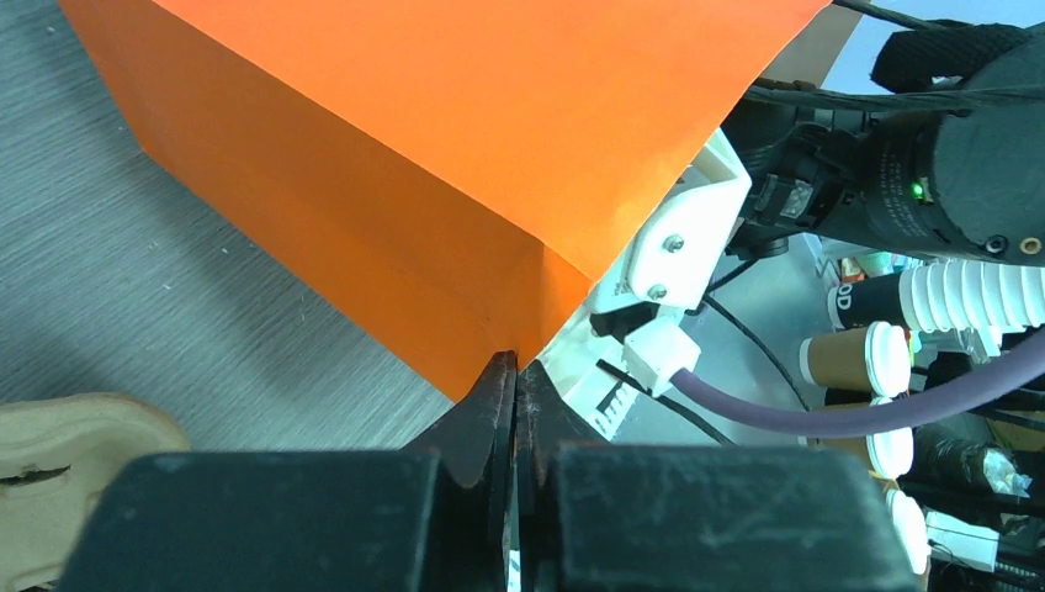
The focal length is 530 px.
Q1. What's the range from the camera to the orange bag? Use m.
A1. Around 0.123 meters

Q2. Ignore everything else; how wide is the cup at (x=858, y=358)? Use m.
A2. Around 0.072 meters

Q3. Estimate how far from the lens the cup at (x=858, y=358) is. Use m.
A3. Around 0.629 meters

